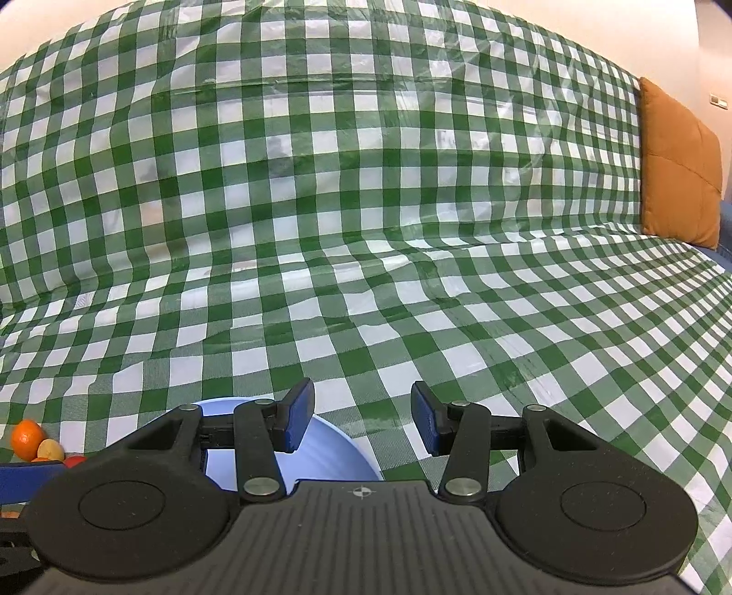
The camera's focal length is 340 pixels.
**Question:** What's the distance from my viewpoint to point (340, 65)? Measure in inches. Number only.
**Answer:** 15.0

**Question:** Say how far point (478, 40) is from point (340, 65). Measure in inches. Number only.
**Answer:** 9.7

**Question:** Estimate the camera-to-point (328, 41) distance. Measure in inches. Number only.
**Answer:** 14.2

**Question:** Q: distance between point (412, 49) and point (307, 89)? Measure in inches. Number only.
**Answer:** 6.7

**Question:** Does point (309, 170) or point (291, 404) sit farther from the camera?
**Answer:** point (309, 170)

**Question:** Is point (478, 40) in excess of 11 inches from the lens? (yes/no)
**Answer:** Yes.

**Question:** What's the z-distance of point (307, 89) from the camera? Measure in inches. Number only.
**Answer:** 15.0

